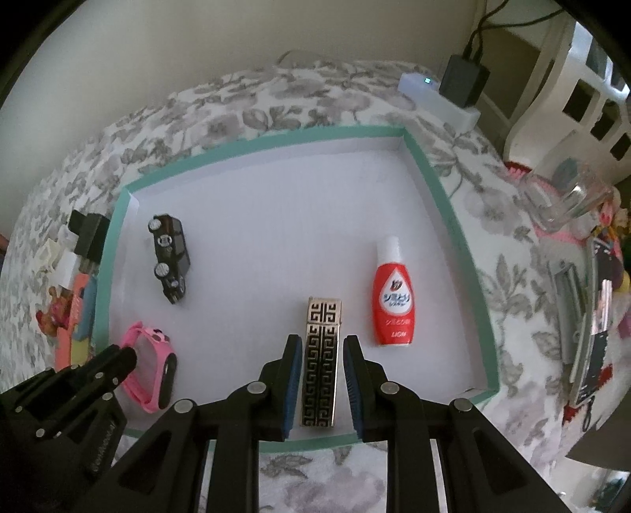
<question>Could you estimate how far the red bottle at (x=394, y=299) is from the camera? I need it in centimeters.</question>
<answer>approximately 14.2 centimeters</answer>
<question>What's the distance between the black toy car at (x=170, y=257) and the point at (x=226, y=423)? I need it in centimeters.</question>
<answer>approximately 13.2 centimeters</answer>
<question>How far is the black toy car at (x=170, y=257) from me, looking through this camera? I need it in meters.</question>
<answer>approximately 0.148 meters</answer>
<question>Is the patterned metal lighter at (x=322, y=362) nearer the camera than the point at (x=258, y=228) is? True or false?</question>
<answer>true</answer>
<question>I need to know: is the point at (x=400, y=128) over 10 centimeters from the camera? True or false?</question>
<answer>true</answer>
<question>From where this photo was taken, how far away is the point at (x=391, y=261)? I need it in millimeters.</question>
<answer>approximately 151 millimeters</answer>
